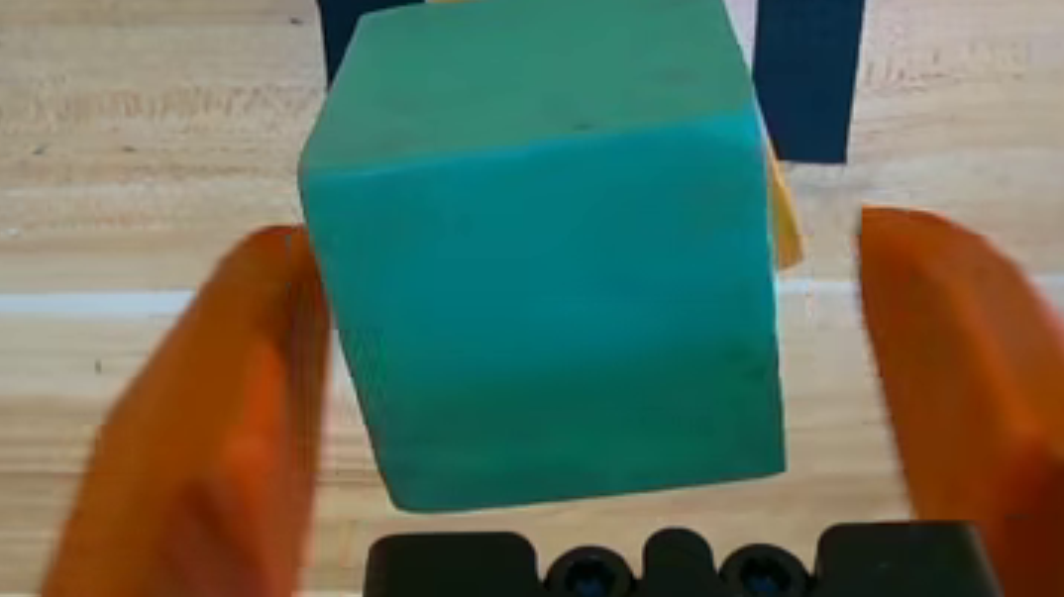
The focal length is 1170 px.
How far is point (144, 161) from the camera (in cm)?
23.6
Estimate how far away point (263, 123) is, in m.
0.23
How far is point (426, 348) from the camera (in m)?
0.12
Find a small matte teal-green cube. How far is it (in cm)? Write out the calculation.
Pixel: (548, 236)
Edge pixels: (322, 272), (770, 216)
Size in the image = √((770 − 322)² + (272 − 216)²) = 451 px
Real size ≈ 4.2 cm
Depth = focal length × real size / size in the image = 1170 × 4.2 / 451 = 10.9 cm
